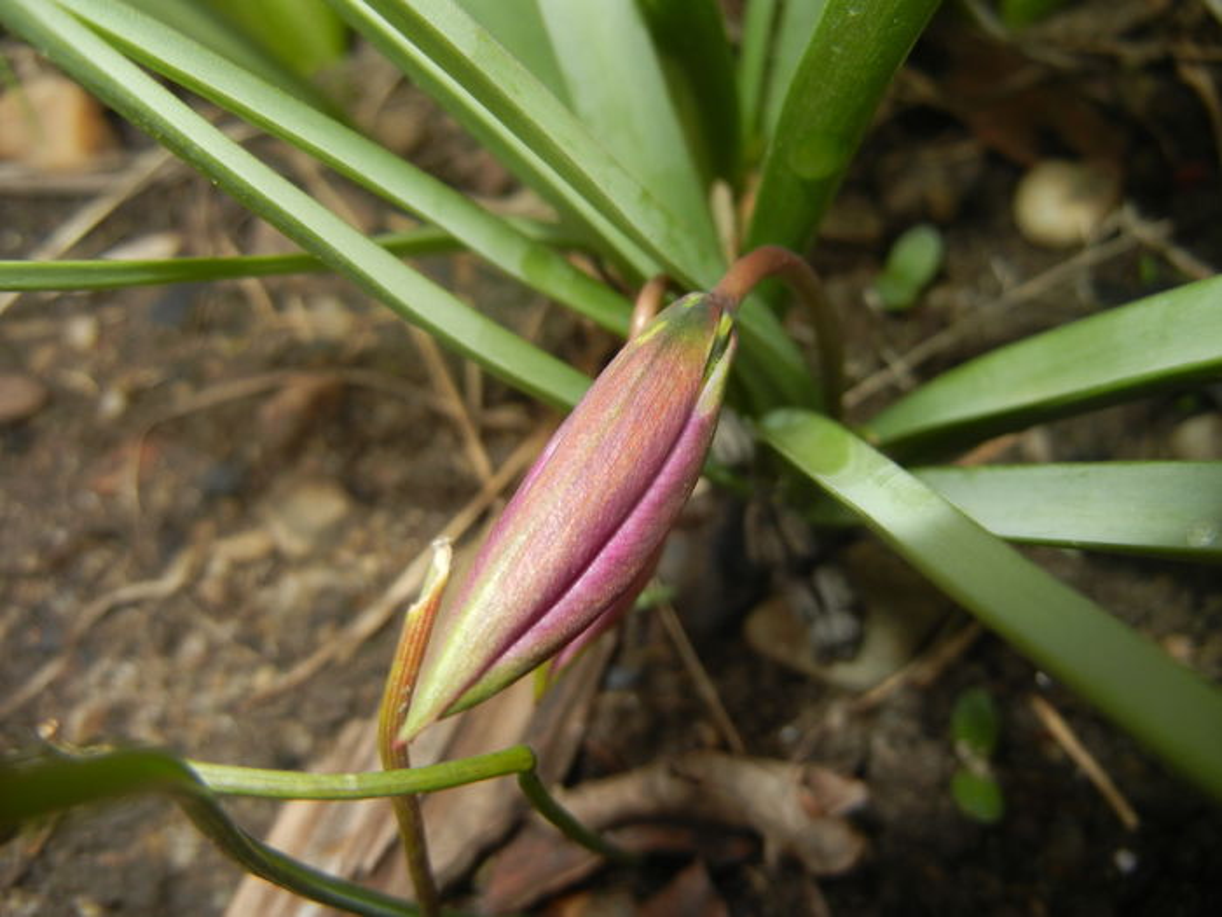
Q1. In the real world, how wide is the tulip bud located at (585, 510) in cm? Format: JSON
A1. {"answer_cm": 1.0}

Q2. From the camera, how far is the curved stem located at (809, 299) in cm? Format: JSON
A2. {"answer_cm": 11.2}

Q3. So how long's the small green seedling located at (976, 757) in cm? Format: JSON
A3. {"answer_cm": 1.4}

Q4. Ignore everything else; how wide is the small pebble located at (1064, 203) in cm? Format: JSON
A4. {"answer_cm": 1.2}

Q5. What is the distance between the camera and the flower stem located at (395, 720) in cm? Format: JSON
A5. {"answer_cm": 9.1}

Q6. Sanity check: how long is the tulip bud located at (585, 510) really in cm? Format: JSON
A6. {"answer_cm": 3.6}

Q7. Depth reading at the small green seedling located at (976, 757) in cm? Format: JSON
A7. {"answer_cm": 13.6}

